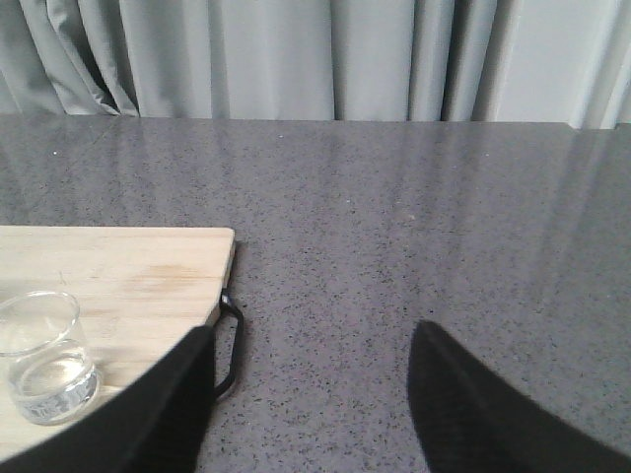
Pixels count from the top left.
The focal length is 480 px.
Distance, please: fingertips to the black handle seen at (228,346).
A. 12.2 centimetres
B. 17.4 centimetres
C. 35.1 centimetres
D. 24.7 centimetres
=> D. 24.7 centimetres
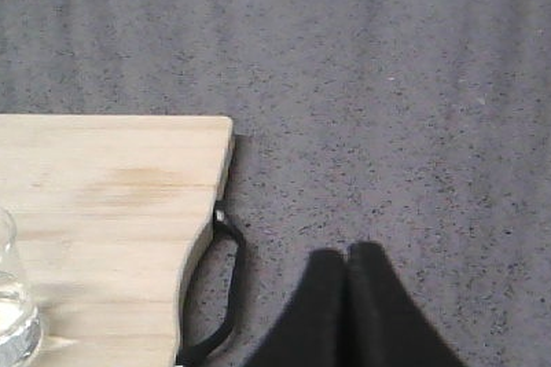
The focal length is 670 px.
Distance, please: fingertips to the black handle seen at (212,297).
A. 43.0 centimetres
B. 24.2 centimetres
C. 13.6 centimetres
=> B. 24.2 centimetres
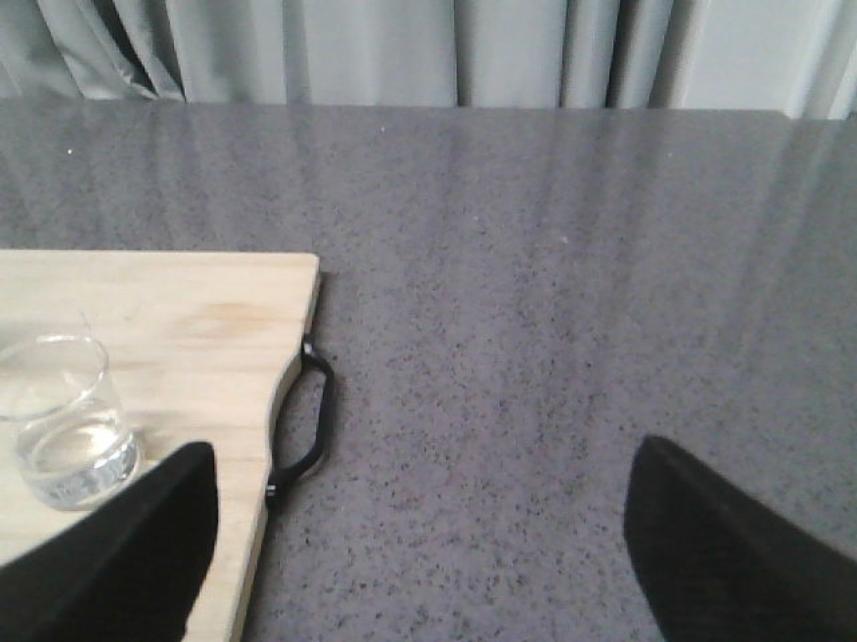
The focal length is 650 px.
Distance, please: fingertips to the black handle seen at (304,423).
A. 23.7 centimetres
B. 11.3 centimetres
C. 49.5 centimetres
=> A. 23.7 centimetres
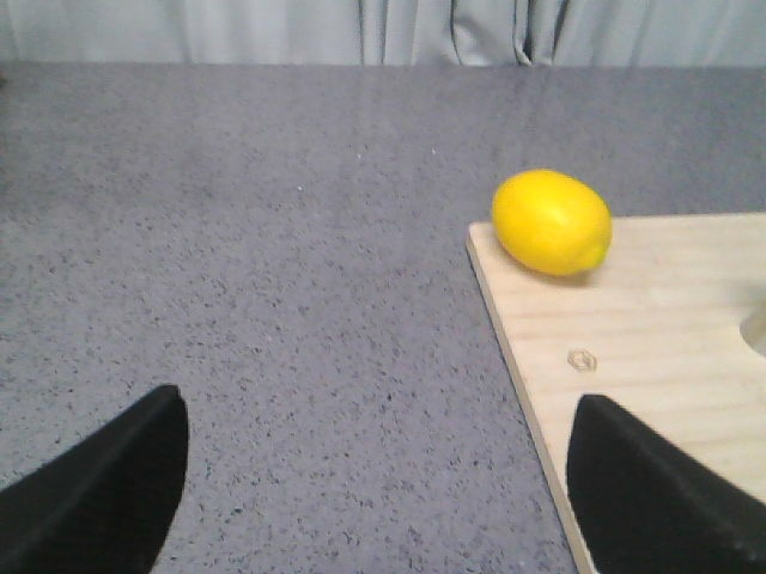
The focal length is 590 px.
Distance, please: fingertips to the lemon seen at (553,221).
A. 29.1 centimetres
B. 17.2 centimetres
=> A. 29.1 centimetres
